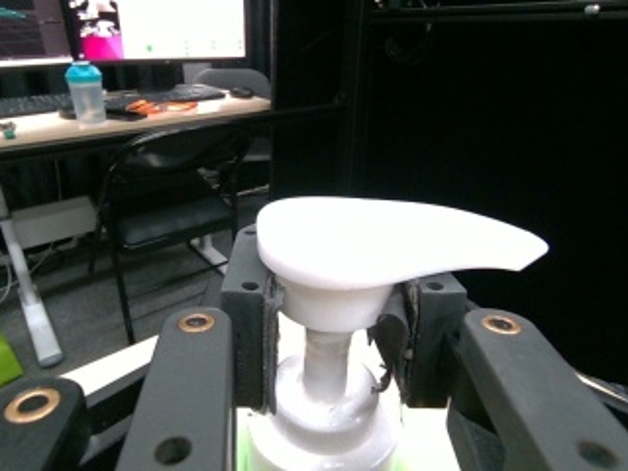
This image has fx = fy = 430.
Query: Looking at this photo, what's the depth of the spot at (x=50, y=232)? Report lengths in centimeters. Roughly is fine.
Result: Approximately 151 cm
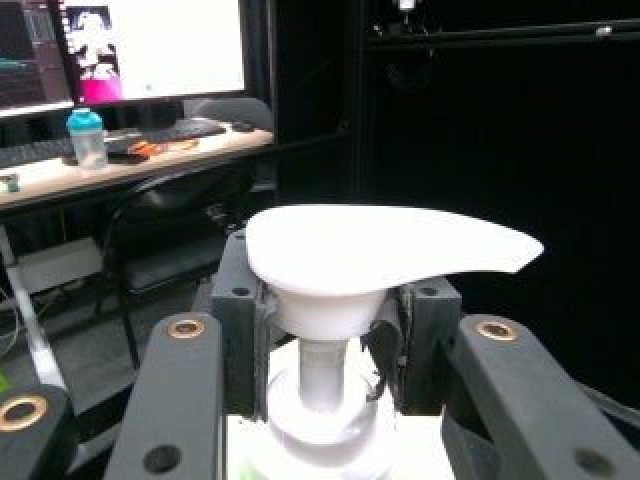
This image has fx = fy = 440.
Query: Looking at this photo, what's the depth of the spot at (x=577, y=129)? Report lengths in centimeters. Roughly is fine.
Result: Approximately 106 cm
